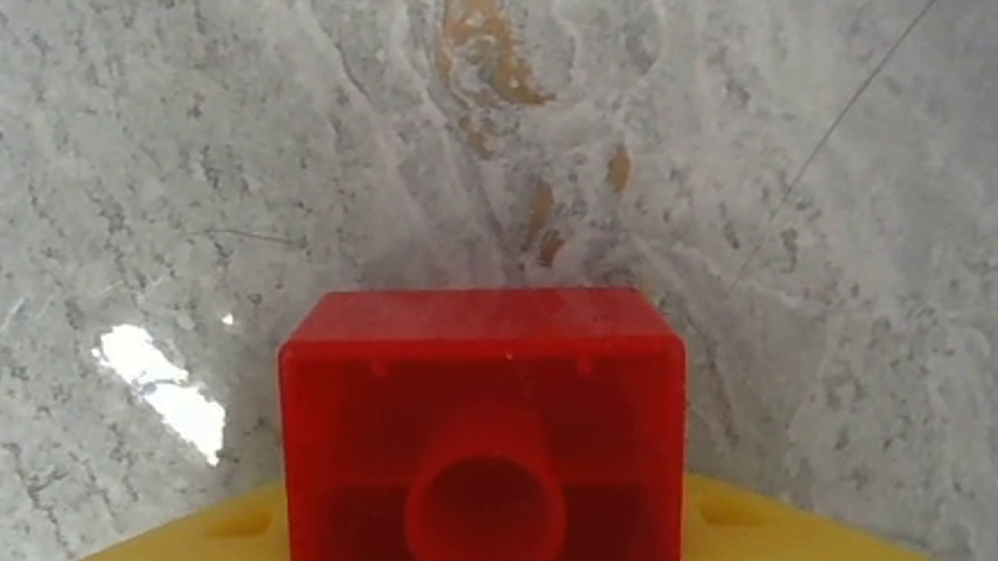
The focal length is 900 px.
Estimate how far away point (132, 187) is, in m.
0.095
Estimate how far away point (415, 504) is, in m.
0.069
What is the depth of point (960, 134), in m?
0.091
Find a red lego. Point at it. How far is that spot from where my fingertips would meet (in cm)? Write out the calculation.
Where the fingertips would meet: pixel (484, 525), depth ≈ 9.3 cm
Red lego: pixel (474, 392), depth ≈ 6.9 cm
Ahead = object depth − fingertip depth = 6.9 − 9.3 = -2.4 cm
Right of the fingertips ≈ -0.1 cm
Down from the fingertips ≈ -1.9 cm
Distance = √(ahead² + right² + down²) = √((-2.4)² + (-0.1)² + (-1.9)²) = 3.1 cm
